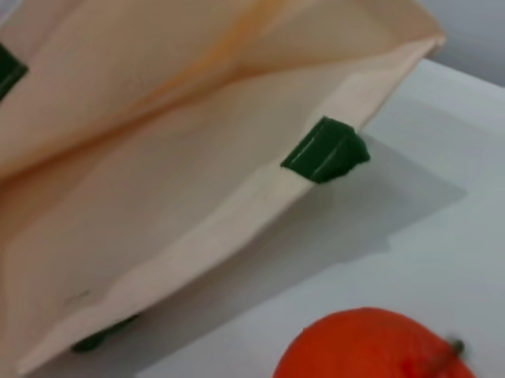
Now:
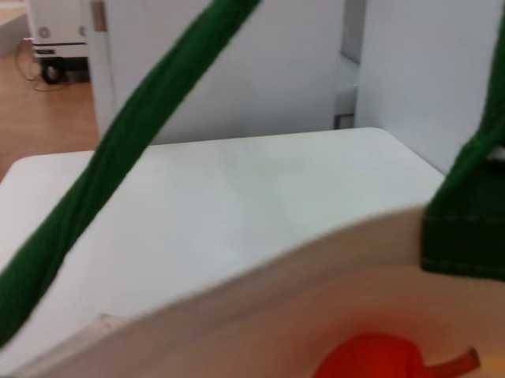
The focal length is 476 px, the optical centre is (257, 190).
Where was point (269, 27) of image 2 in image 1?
out of view
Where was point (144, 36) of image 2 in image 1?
out of view
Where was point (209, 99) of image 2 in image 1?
out of view
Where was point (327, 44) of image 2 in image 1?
out of view
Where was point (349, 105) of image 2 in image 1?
out of view
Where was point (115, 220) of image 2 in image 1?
out of view
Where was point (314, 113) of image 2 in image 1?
out of view
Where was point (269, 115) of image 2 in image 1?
out of view
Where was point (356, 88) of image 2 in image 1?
out of view
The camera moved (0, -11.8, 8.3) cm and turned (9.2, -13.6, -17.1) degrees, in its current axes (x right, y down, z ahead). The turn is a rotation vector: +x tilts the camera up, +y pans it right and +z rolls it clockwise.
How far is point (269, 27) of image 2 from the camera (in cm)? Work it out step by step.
Same point in image 1: out of view, so can't triangulate
Estimated depth ~ 77.6 cm
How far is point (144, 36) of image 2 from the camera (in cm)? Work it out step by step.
Same point in image 1: out of view, so can't triangulate
Estimated depth ~ 71.5 cm
